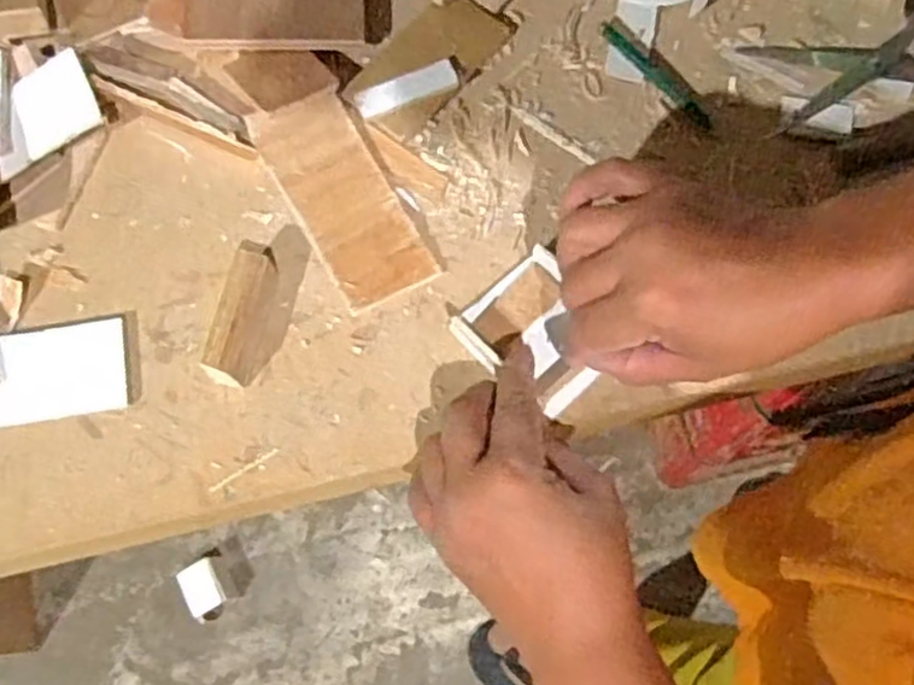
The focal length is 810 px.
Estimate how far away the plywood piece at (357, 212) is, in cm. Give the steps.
Edge pixels: (288, 105), (399, 295)
Actual size ~ 12.0 cm
Apparent size = sqrt((399 - 288)**2 + (295 - 105)**2) = 220 px
Distance from the camera = focal length * actual size / apparent size = 810 * 12.0 / 220 = 44.2 cm
